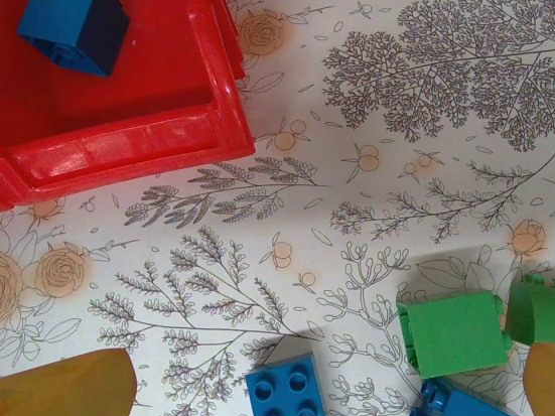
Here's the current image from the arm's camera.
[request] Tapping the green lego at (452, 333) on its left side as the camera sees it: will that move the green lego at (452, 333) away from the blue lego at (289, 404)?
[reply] Yes
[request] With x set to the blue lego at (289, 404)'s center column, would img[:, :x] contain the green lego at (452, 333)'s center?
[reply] No
